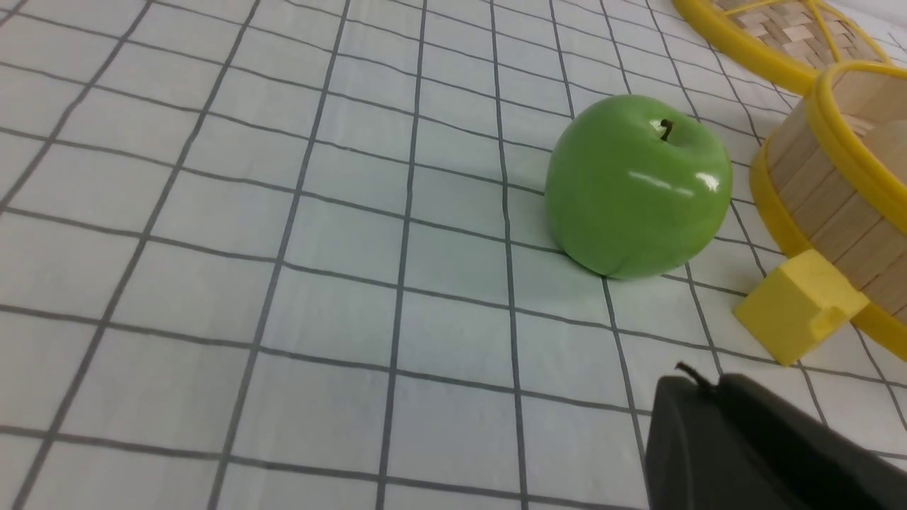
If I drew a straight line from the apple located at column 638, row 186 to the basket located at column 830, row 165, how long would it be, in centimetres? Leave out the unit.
14.8
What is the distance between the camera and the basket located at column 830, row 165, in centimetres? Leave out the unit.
33.5
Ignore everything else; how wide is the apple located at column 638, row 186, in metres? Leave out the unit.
0.076
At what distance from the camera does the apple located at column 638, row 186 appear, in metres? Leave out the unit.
0.254
